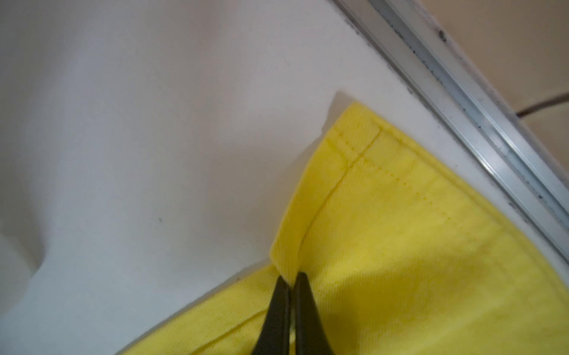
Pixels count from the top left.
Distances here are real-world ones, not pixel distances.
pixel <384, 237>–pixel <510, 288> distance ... 6.1 cm.
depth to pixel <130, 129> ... 9.4 cm.
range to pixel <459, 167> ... 9.7 cm.
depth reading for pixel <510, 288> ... 9.2 cm.
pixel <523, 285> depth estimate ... 9.2 cm.
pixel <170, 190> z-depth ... 9.6 cm.
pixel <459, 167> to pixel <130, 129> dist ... 15.9 cm.
